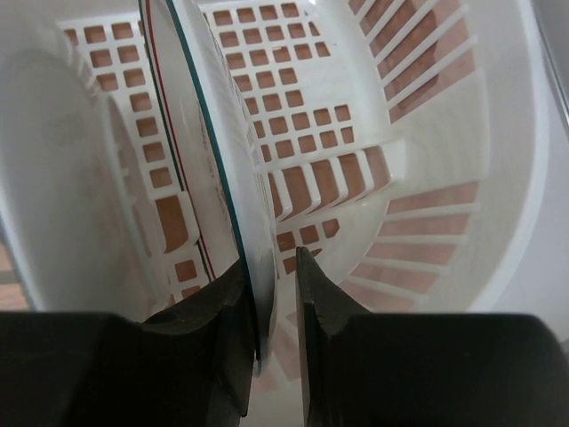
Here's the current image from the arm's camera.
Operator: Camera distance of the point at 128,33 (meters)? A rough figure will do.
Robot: 0.29 meters
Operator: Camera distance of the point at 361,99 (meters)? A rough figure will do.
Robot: 0.33 meters
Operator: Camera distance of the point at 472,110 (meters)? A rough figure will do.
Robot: 0.22 meters
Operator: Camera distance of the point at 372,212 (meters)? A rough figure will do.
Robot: 0.31 meters
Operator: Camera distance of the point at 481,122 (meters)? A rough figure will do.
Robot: 0.22 meters
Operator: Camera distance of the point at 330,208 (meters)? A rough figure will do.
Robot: 0.30 meters
